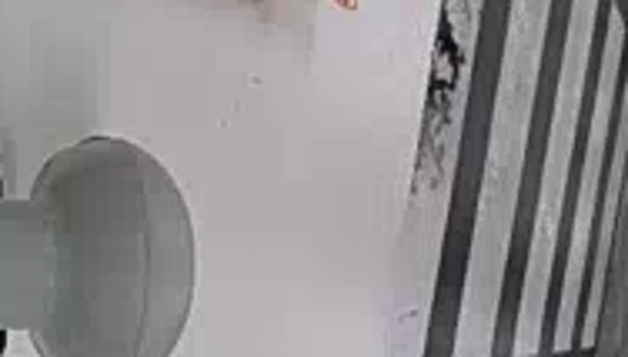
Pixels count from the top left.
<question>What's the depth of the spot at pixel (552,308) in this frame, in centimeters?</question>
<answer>approx. 450.6 cm</answer>
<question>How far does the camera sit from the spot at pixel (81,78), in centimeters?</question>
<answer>approx. 26.9 cm</answer>
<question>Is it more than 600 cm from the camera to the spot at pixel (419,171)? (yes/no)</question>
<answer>no</answer>
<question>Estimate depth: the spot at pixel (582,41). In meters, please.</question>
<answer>approx. 4.309 m</answer>
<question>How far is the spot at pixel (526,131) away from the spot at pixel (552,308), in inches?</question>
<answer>approx. 57.7 in</answer>
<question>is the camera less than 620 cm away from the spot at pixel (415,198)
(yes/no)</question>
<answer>yes</answer>
